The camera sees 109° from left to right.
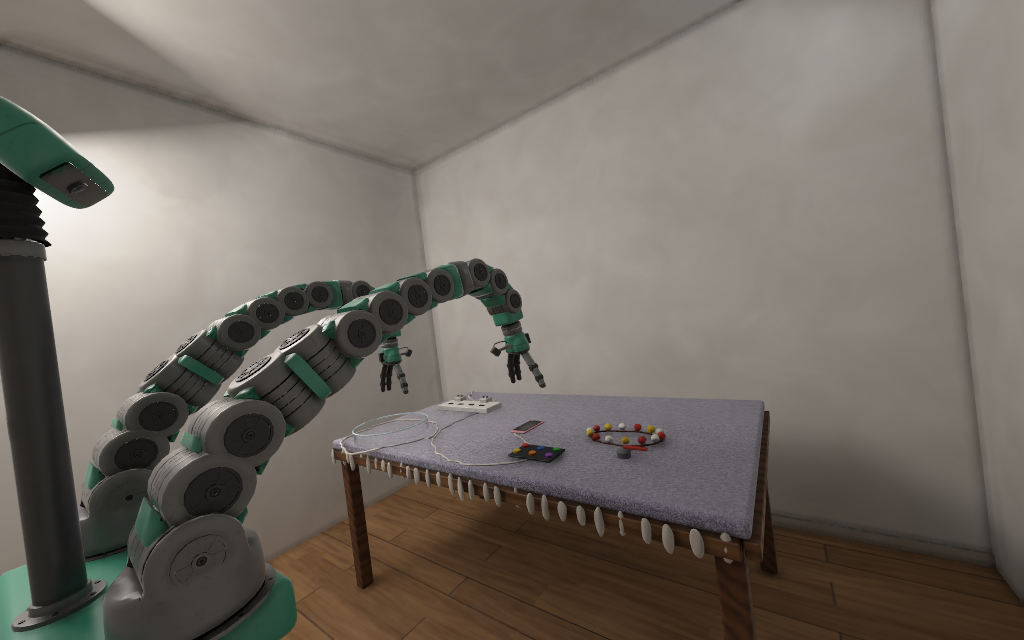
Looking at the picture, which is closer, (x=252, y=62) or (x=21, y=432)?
(x=21, y=432)

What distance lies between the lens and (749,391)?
6.143 ft

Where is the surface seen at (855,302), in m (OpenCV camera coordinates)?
(1.514, -0.077, 1.611)

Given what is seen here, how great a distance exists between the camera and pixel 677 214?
200.3 centimetres

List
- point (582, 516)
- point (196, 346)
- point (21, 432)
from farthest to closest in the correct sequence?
point (582, 516), point (196, 346), point (21, 432)

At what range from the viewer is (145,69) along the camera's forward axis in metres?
1.73

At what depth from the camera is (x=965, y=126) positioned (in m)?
1.28

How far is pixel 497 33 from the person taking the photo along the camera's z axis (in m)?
1.78

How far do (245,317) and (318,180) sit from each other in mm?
1992

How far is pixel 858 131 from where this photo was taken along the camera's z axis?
156.3cm

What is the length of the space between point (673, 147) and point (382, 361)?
185.7 centimetres

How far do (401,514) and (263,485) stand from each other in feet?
2.74

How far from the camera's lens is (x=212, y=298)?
6.508ft

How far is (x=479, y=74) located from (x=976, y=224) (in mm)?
2229

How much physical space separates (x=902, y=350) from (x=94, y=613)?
247.1cm

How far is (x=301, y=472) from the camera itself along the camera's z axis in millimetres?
2256

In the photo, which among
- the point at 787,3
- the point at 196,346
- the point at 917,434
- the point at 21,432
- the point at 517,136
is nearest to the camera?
the point at 21,432

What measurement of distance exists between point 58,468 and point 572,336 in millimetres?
2184

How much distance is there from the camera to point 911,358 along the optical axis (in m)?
1.52

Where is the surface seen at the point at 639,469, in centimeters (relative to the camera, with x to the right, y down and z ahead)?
(37.0, 43.4, 106.1)

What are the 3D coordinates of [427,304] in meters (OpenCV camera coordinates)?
(-0.184, -0.034, 0.796)

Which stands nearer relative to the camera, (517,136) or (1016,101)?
(1016,101)

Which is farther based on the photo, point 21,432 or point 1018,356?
point 1018,356
